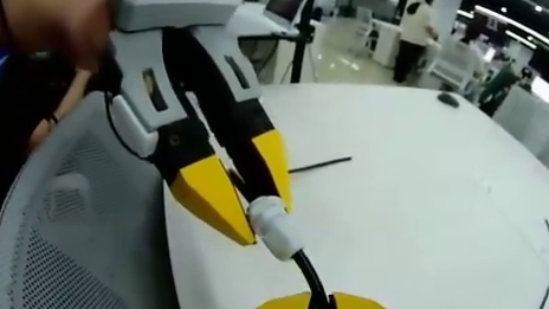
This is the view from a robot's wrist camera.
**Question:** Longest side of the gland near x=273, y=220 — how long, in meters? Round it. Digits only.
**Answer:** 0.03

